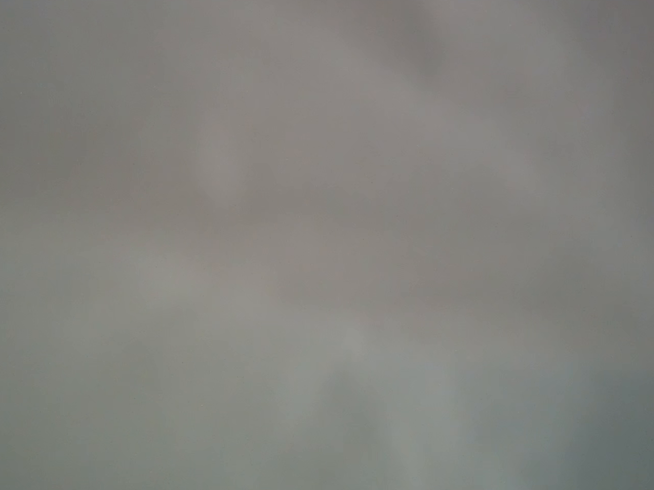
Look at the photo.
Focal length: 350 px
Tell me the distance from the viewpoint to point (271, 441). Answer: It's 59 mm away.
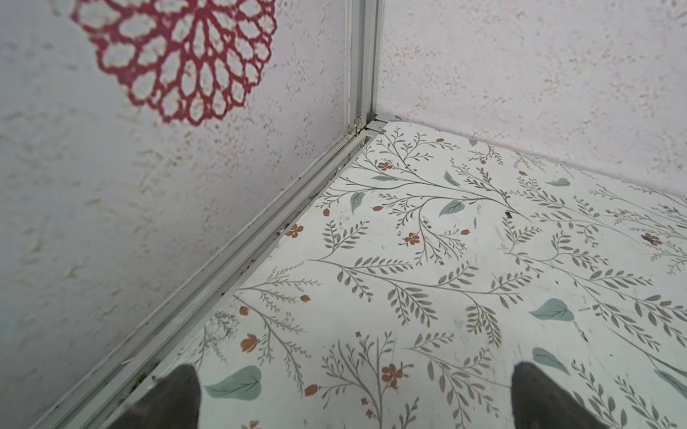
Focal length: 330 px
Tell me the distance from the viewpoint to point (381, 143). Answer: It's 408 mm away.
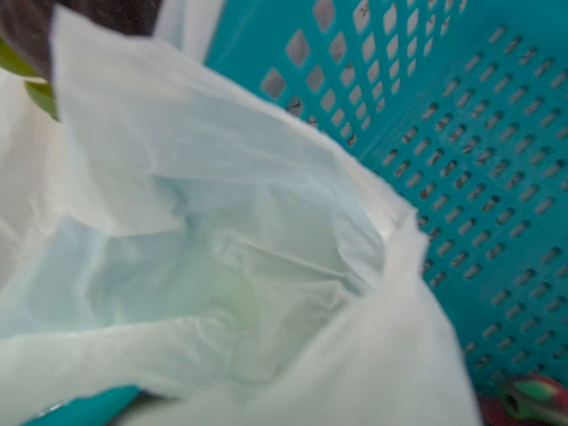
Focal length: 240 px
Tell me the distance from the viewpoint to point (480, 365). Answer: It's 128 mm away.
